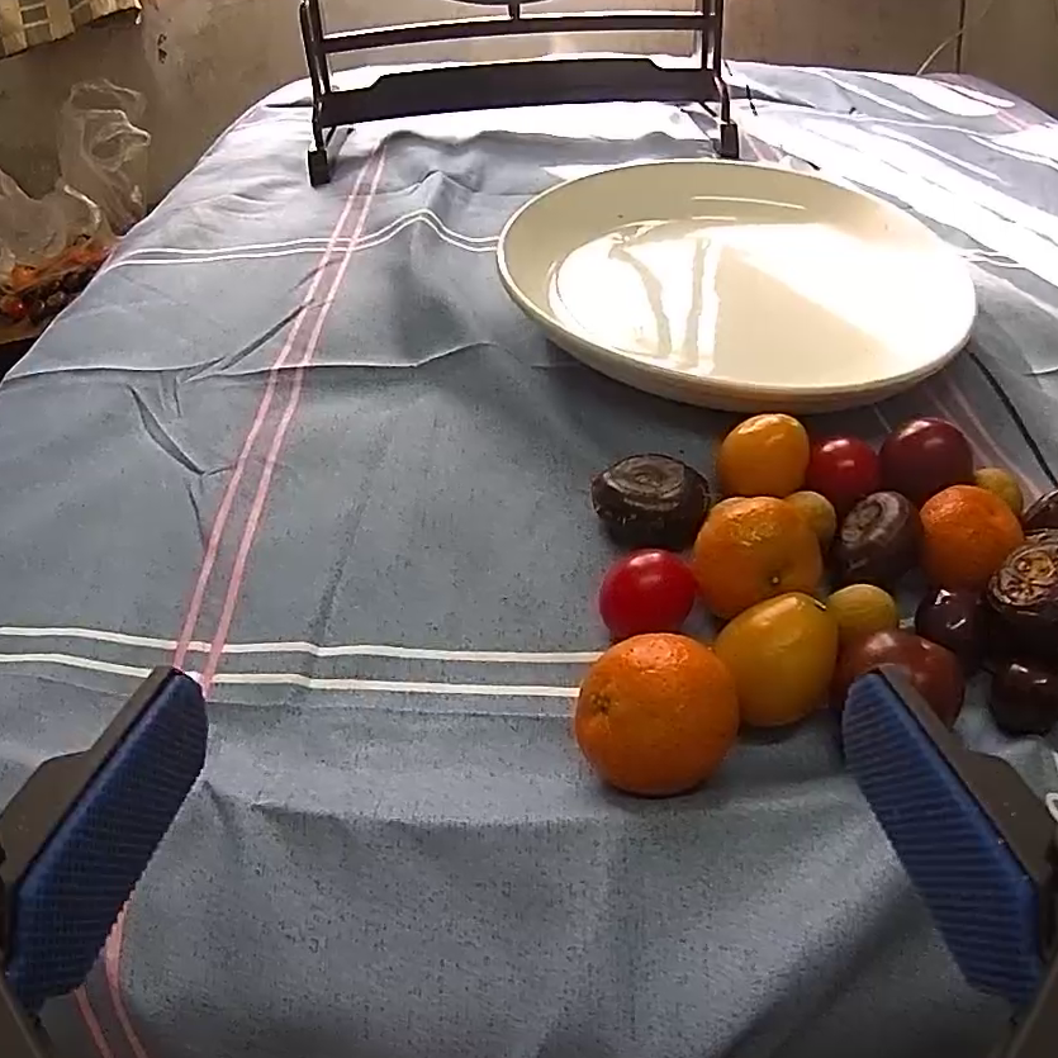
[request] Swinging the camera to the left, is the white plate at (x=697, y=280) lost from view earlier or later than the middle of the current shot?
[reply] earlier
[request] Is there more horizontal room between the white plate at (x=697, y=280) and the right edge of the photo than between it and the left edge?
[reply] no
